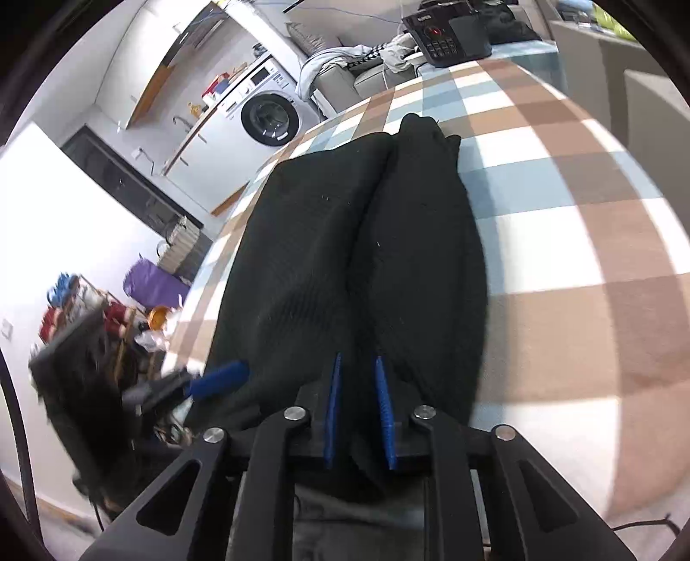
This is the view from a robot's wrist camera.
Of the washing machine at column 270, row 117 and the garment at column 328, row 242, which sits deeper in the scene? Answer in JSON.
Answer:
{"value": "washing machine"}
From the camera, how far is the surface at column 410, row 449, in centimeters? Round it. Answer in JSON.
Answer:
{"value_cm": 7}
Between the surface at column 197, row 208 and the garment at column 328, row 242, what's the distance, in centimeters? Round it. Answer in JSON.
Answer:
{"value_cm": 358}
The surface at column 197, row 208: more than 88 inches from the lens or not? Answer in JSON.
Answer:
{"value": true}
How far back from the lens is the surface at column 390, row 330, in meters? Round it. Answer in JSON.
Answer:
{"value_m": 0.14}
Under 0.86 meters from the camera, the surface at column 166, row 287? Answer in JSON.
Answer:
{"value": false}
